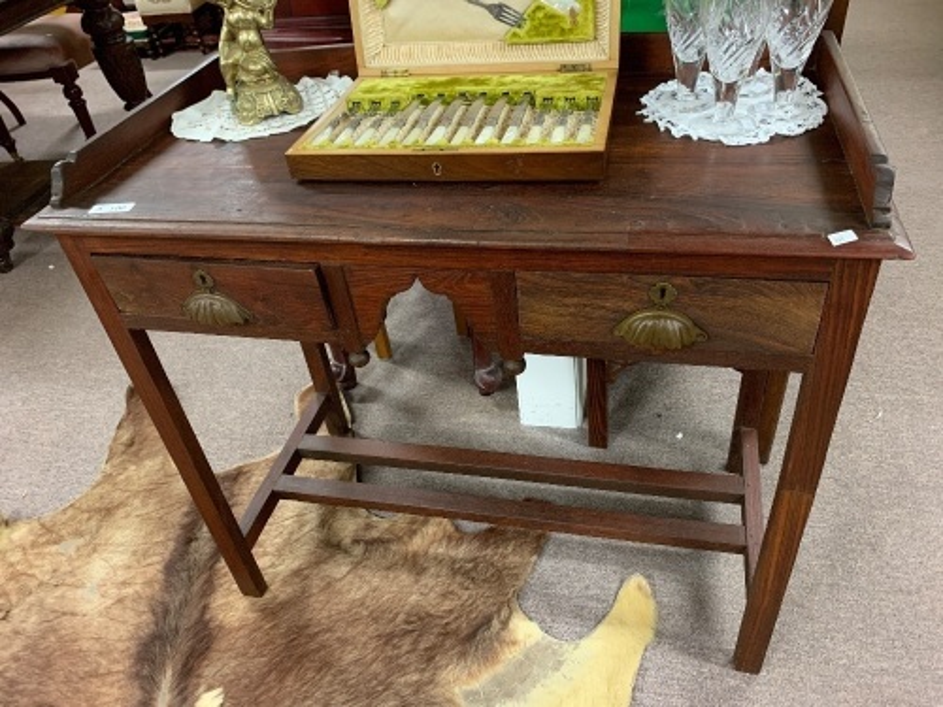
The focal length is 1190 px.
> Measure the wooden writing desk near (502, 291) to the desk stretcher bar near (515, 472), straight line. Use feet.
2.0 feet
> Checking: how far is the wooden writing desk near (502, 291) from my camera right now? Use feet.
4.4 feet
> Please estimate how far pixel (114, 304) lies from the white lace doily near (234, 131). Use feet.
0.9 feet
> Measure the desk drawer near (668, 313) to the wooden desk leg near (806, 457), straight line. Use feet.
0.8 feet
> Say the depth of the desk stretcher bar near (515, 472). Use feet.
6.1 feet
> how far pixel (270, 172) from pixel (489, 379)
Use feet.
2.7 feet
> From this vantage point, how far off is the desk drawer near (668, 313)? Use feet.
4.2 feet
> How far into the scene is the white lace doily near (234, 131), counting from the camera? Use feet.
5.1 feet
